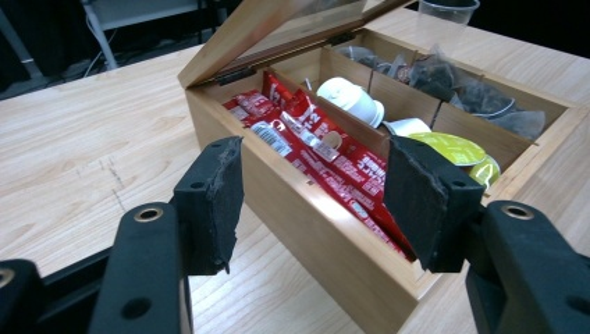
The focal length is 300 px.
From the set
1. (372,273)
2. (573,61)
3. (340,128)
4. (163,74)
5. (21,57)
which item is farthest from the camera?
(21,57)

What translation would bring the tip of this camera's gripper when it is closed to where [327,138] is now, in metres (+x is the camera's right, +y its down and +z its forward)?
(0.014, -0.023, 0.108)

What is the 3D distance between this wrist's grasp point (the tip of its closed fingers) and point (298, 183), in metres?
0.07

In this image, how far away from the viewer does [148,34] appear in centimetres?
205.2

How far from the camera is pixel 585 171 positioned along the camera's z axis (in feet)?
0.94

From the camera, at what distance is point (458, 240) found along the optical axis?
0.08 m

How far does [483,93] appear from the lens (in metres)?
0.25

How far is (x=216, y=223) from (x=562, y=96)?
19.47 inches

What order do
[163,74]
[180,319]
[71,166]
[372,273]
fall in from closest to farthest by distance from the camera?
[180,319] < [372,273] < [71,166] < [163,74]

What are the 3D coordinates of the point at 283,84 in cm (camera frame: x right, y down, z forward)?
(-1.1, -7.4, 26.8)

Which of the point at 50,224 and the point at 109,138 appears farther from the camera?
the point at 109,138

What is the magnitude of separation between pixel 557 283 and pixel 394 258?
3.66 inches

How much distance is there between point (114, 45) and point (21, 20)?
1.467ft

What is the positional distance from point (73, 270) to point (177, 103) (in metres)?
0.34

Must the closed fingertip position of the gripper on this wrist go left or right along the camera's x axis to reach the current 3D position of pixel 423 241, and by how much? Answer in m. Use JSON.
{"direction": "right", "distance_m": 0.025}

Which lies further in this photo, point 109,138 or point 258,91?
point 109,138

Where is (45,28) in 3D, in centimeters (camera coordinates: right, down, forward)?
(-137.7, -76.4, 165.1)

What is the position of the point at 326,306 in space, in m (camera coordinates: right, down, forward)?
(0.020, 0.091, 0.196)

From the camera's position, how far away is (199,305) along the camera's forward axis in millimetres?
196

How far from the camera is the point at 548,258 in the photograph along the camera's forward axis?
5.5 centimetres

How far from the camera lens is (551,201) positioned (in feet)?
0.85

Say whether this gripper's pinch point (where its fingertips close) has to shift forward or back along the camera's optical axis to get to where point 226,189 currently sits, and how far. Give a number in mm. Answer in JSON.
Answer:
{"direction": "back", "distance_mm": 23}

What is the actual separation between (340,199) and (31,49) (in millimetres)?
2171

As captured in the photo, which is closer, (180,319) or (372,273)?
(180,319)

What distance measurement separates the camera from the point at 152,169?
0.946 ft

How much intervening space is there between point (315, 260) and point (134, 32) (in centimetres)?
228.9

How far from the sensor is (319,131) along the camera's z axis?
0.732 ft
